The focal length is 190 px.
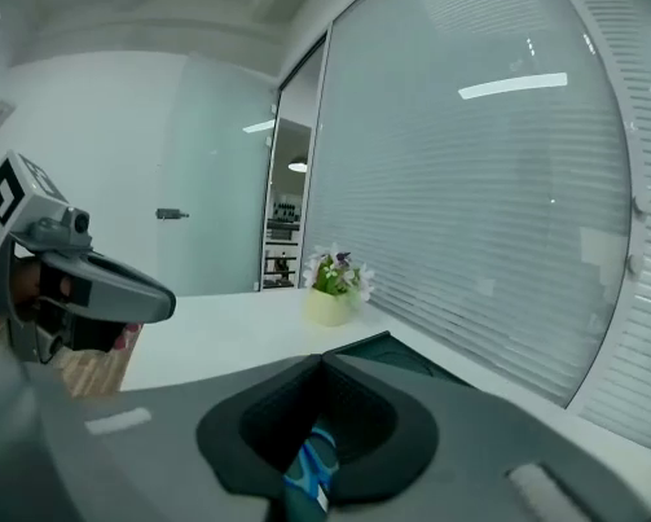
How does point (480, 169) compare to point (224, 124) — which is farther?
point (224, 124)

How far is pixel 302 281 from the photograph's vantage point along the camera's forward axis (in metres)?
1.08

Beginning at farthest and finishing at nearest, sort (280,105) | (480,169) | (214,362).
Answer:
1. (280,105)
2. (480,169)
3. (214,362)

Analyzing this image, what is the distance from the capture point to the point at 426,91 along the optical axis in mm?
428

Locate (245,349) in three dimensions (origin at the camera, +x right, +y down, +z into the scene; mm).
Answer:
(-154, 170, 344)

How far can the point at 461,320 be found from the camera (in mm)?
404

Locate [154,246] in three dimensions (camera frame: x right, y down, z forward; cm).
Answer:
(-129.6, -10.3, 120.1)

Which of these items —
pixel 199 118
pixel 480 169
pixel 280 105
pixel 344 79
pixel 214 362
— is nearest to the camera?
pixel 214 362

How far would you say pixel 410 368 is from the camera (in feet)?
0.79

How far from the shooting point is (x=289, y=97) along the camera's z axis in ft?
5.43

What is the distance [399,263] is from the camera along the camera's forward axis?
0.56m

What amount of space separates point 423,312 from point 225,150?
1802 millimetres

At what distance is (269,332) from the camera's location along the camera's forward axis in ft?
1.36

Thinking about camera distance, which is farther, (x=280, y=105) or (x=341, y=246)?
(x=280, y=105)

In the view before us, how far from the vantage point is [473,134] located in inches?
13.79

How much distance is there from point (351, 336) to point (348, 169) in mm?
627

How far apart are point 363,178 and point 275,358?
637mm

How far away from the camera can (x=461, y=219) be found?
0.40 meters

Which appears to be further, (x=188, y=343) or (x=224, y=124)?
(x=224, y=124)

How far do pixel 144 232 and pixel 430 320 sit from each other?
1785 mm

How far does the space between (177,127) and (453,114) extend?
1.75 m

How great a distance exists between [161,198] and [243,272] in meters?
0.97

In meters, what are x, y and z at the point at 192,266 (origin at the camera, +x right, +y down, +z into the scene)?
(-1.110, 0.047, 1.443)
